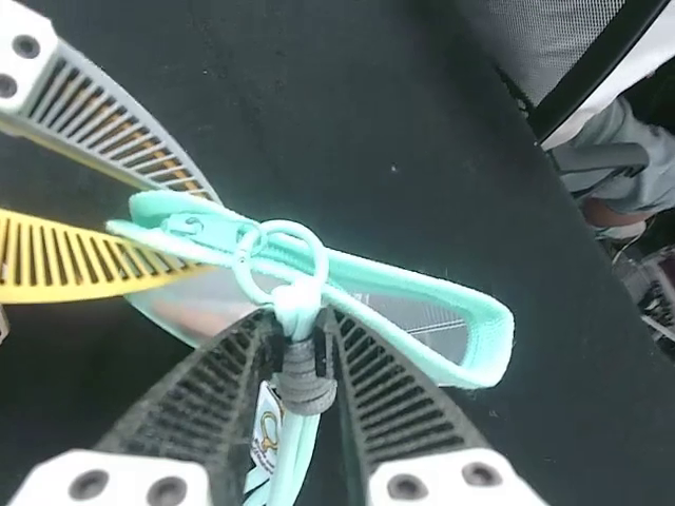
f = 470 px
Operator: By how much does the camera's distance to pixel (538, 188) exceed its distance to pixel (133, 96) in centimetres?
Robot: ~11.0 centimetres
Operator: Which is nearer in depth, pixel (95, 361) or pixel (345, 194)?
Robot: pixel (95, 361)
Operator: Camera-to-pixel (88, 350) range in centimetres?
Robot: ~28.8 centimetres
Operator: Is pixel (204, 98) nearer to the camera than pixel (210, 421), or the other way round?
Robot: pixel (210, 421)
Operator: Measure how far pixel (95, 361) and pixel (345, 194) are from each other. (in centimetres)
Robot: ~20.9 centimetres
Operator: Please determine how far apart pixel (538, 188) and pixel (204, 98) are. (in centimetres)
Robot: ~31.1 centimetres
